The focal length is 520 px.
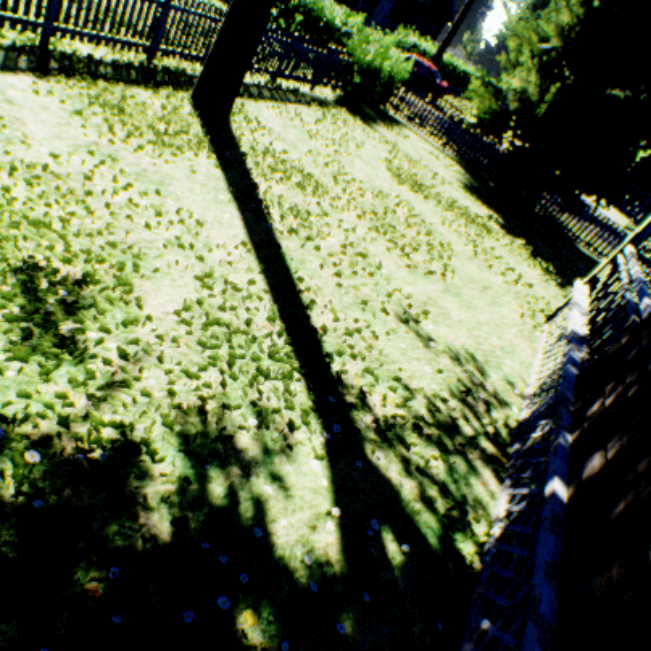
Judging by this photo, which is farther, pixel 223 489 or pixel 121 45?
pixel 121 45

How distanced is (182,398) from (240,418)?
1.78 ft

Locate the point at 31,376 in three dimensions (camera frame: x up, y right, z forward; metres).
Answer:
(-0.37, -2.17, 3.59)

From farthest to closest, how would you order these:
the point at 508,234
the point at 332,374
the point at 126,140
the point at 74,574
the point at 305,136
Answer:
the point at 508,234
the point at 305,136
the point at 126,140
the point at 332,374
the point at 74,574

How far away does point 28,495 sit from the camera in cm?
291

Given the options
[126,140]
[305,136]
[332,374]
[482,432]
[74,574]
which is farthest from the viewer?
[305,136]

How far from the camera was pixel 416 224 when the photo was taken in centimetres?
1164

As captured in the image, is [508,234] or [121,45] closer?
[121,45]

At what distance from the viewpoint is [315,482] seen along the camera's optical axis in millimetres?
4374

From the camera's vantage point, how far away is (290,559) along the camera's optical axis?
367 centimetres

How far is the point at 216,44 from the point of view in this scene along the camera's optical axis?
954 cm

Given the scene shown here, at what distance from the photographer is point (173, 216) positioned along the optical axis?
6475 millimetres

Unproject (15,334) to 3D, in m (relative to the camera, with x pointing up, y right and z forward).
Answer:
(-0.07, -2.38, 3.74)

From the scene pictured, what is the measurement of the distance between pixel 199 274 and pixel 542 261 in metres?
12.3

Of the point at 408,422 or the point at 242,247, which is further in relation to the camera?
the point at 242,247

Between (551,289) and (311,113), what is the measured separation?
314 inches

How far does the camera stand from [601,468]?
4.10 m

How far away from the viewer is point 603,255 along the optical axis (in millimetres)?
20585

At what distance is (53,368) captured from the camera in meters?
3.73

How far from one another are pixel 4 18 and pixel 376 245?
6.82 meters

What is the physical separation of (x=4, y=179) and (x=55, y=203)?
0.55 m

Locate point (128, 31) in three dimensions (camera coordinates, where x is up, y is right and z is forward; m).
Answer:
(5.48, -3.72, 9.60)

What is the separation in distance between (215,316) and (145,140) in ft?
13.0
